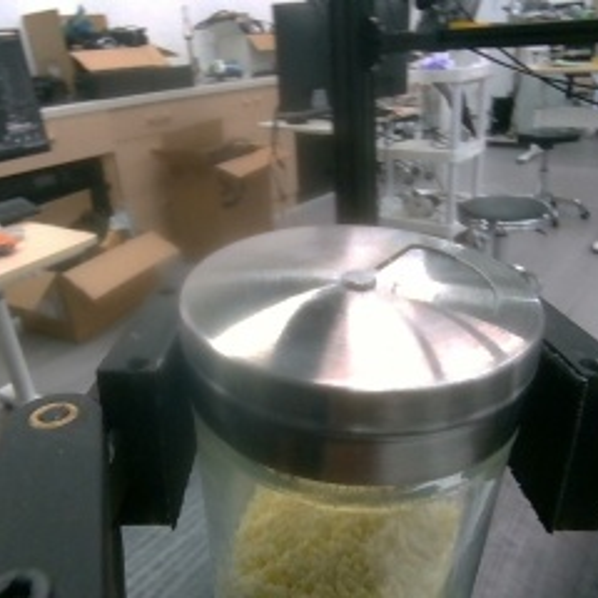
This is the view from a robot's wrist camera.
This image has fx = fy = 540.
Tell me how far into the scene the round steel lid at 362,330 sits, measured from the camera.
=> I'd estimate 0.072 m.
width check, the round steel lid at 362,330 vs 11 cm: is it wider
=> nope
